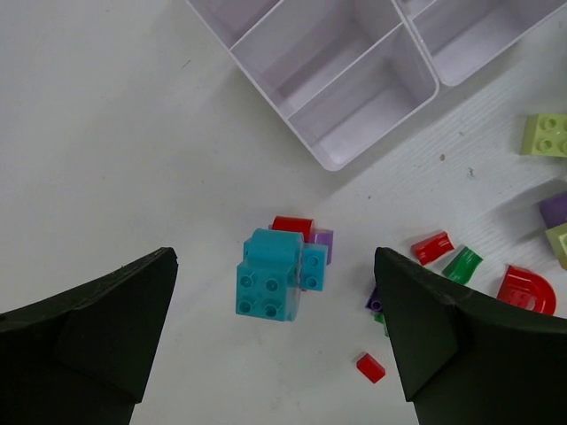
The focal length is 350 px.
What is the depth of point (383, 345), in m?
0.338
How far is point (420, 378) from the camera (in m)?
0.097
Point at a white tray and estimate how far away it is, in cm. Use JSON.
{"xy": [384, 50], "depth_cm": 23.6}
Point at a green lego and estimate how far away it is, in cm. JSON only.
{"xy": [546, 128], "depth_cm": 26.1}
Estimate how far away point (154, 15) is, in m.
0.333
